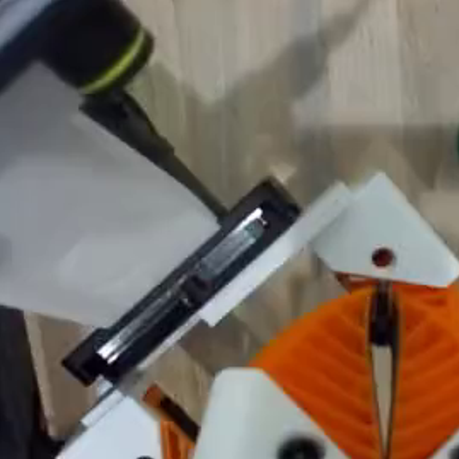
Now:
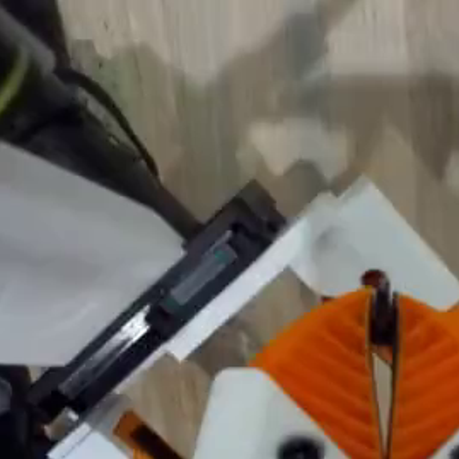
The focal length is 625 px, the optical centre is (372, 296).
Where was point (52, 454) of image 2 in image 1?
[84, 420]
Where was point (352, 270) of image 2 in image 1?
[364, 250]
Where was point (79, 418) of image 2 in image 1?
[110, 387]
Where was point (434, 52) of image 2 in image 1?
[425, 74]
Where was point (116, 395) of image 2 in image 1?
[143, 372]
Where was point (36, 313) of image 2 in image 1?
[97, 273]
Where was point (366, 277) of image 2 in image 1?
[376, 257]
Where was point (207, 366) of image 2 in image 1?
[209, 367]
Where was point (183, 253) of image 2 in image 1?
[217, 227]
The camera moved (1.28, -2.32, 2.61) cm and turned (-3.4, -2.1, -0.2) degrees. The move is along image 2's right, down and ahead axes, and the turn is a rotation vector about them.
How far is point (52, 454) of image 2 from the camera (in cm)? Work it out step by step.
Match in image 1: (84, 420)
Lens distortion: small
Corrected for the turn = (84, 420) rotated by (3.4, 2.1, 0.2) degrees = (114, 379)
Parallax in y = 379 - 454 = -75 px
Pixels from centre = 379 - 296 = 83 px
Depth = (focal length · move down - pixels from centre · move ahead) / parallax = (625 · (-2.32) - 83 · 2.61) / (-75) = (-1450 - 216.63) / (-75) = -1666.63 / (-75) = 22.2 cm
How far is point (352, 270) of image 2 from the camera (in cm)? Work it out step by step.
Match in image 1: (364, 250)
Lens distortion: small
Corrected for the turn = (364, 250) rotated by (3.4, 2.1, 0.2) degrees = (387, 212)
Parallax in y = 212 - 270 = -58 px
Pixels from centre = 212 - 296 = -84 px
Depth = (focal length · move down - pixels from centre · move ahead) / parallax = (625 · (-2.32) - (-84) · 2.61) / (-58) = (-1450 - (-219.24)) / (-58) = -1230.76 / (-58) = 21.2 cm
